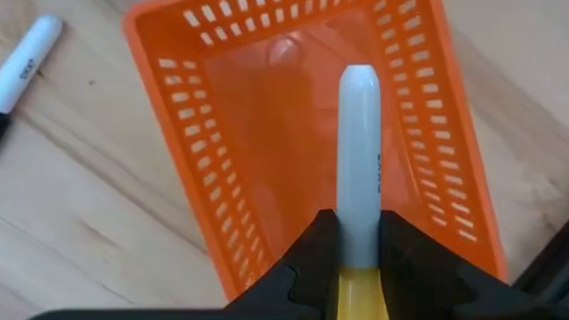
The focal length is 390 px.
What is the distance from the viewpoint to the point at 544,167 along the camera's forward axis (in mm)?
207

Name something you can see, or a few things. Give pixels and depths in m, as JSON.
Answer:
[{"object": "empty orange basket", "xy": [245, 198], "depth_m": 0.202}, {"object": "yellow cap", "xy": [361, 314], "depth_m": 0.099}]

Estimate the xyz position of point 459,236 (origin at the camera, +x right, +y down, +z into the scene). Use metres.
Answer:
(0.083, 0.036, 0.179)

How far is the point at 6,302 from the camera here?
0.215 m

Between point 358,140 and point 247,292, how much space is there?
0.050m

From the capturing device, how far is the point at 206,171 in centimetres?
16.3

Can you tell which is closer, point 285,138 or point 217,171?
point 217,171

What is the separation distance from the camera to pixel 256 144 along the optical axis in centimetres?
20.3

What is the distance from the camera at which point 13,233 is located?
0.688ft

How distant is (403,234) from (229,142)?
12.7cm

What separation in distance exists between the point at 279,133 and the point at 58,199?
11.5 centimetres

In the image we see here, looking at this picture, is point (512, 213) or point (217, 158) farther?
point (512, 213)

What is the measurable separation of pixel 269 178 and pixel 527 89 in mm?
146

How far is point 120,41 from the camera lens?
0.639ft

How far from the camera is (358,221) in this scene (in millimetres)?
97

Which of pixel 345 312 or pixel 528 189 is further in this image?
pixel 528 189

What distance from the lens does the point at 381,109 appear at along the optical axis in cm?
20.0

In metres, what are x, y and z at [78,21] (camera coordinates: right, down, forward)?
(-0.098, -0.066, 0.194)
